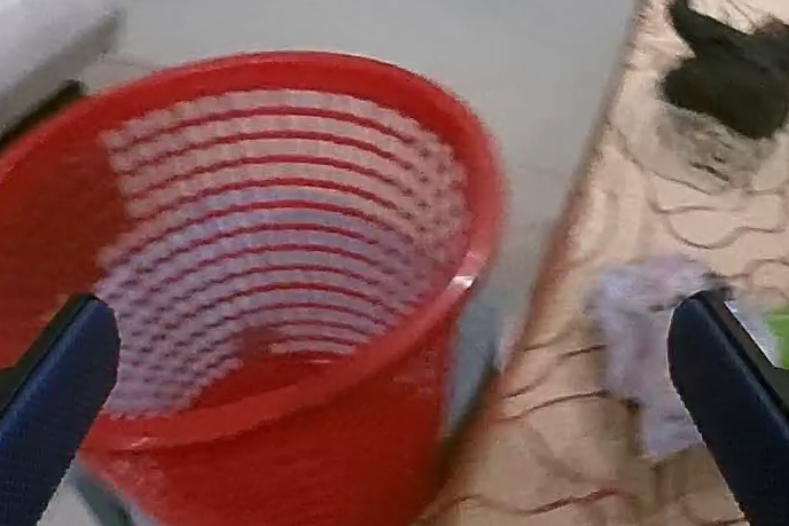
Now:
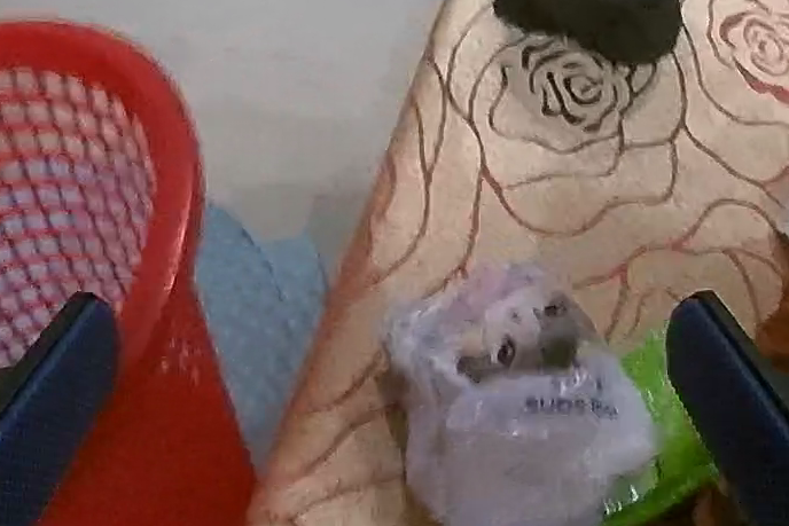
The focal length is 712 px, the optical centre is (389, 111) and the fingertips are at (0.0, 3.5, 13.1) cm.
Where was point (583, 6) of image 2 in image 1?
[726, 89]
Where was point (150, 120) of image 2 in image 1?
[461, 143]
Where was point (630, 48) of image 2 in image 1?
[756, 125]
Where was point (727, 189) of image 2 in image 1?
out of view
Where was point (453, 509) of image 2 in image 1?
[648, 397]
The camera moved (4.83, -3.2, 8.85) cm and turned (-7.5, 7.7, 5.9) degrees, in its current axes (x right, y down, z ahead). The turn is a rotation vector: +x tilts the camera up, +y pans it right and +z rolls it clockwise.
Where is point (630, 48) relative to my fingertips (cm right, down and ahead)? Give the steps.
Same point in image 1: (756, 125)
Lens distortion: large, but it has little effect on this depth
Corrected for the turn = (756, 125) rotated by (7.5, -7.7, -5.9) degrees = (640, 2)
Shift in y = 2 - 48 = -46 px
Pixels from centre = 2 - 111 = -109 px
Depth = (focal length · move down - pixels from centre · move ahead) / shift = (712 · (-3.2) - (-109) · 8.85) / (-46) = (-2278.4 - (-964.65)) / (-46) = -1313.75 / (-46) = 28.6 cm
Right of the camera ≈ 10.1 cm
Down from the camera ≈ -2.6 cm
Offset = (right, down, depth) - fingertips = (10.1, -2.6, 28.6) - (0.0, 3.5, 13.1) = (10.1, -6.1, 15.5) cm
Would closing now pinch that exact spot? no
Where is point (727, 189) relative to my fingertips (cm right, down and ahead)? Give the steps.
Same point in image 1: out of view, so can't triangulate
Estimated depth ≈ 23.7 cm
Right of the camera ≈ 12.3 cm
Down from the camera ≈ 2.9 cm
Offset = (right, down, depth) - fingertips = (12.3, 2.9, 23.7) - (0.0, 3.5, 13.1) = (12.3, -0.6, 10.6) cm
Would closing now pinch that exact spot? no
